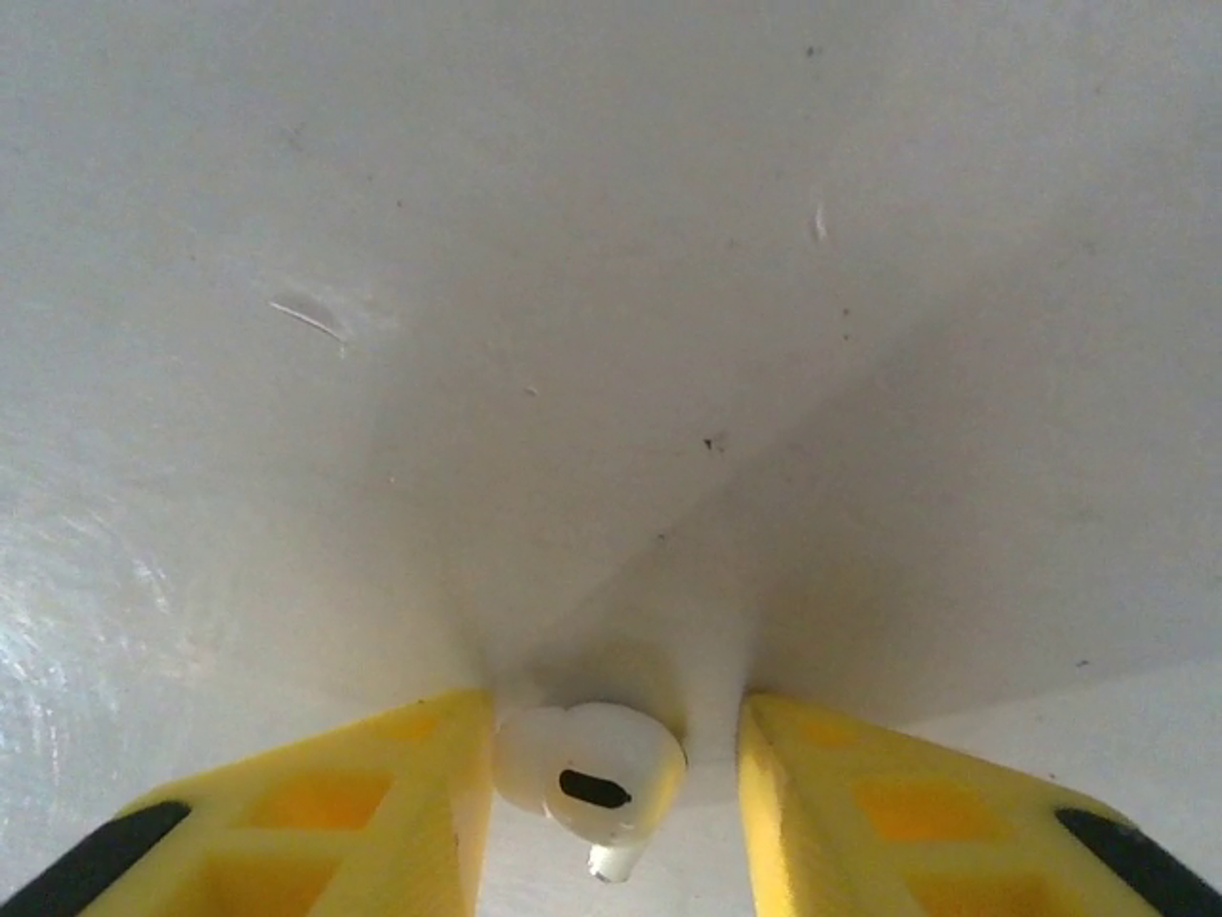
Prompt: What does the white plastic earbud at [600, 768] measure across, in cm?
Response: 1.4 cm

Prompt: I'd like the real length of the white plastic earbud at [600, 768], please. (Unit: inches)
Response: 0.8 in

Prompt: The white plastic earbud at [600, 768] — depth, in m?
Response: 0.082 m

